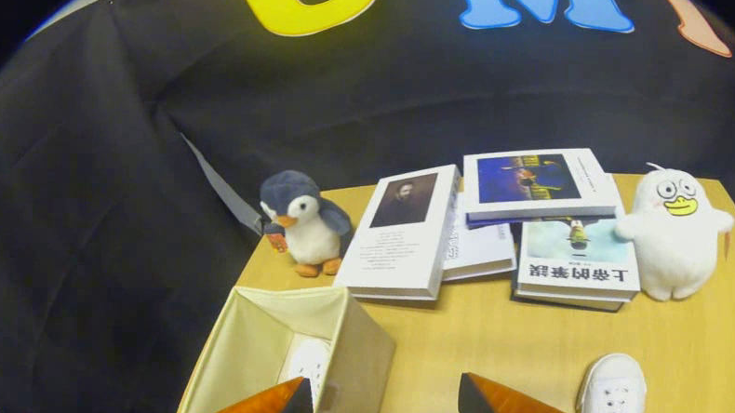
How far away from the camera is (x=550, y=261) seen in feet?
1.092

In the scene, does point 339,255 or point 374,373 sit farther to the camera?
point 339,255

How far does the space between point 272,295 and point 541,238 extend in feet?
1.204

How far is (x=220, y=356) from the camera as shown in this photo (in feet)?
1.070

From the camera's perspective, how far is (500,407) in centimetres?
8.6

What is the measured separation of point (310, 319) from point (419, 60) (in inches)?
22.72

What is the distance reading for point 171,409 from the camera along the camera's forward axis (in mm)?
651

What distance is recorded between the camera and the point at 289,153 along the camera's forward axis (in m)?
0.847

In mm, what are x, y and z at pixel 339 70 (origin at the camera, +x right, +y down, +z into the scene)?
(-66, -356, 624)

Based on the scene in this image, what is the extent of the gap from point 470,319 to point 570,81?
548 millimetres

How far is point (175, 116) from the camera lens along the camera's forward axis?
2.730 feet

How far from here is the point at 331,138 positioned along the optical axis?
2.530 feet

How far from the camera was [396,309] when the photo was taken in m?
0.446

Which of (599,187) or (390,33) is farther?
(390,33)

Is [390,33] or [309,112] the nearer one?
[390,33]

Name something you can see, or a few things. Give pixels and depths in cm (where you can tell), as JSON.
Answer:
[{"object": "wooden table", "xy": [505, 343], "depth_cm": 33.4}, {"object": "white plush duck", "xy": [673, 232]}, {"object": "plush penguin", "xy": [302, 220], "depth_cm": 50.5}, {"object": "open cream fabric storage box", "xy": [347, 362], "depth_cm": 26.9}]

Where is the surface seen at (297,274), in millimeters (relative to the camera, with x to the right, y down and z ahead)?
(-147, 157, 604)

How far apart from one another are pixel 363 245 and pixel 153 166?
778 mm
